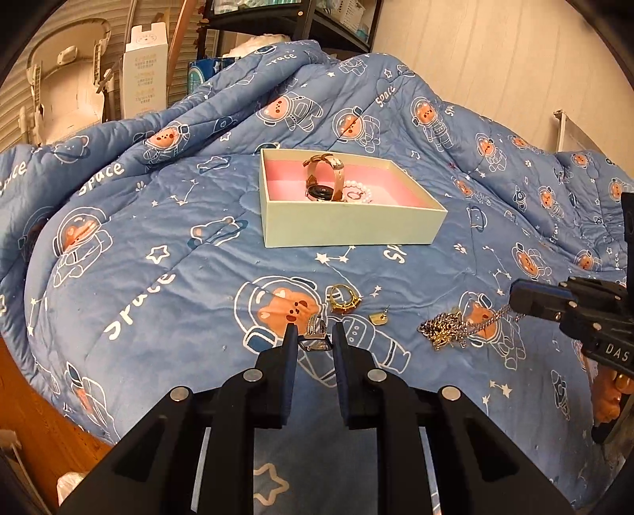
Query: Depth-wise, which is further back, the spot at 157,136 or the spot at 509,361? Answer in a sentence.
Result: When the spot at 157,136 and the spot at 509,361 are compared by camera distance, the farther is the spot at 157,136.
Query: How far does the camera sit from the spot at 262,407 in cm? Answer in a sentence.
Result: In camera coordinates, the spot at 262,407 has a depth of 6.8 centimetres.
Query: For this photo, is the spot at 246,67 or the spot at 256,274 closer to the camera? Answer in a sentence.
Result: Measured from the camera, the closer of the spot at 246,67 and the spot at 256,274 is the spot at 256,274.
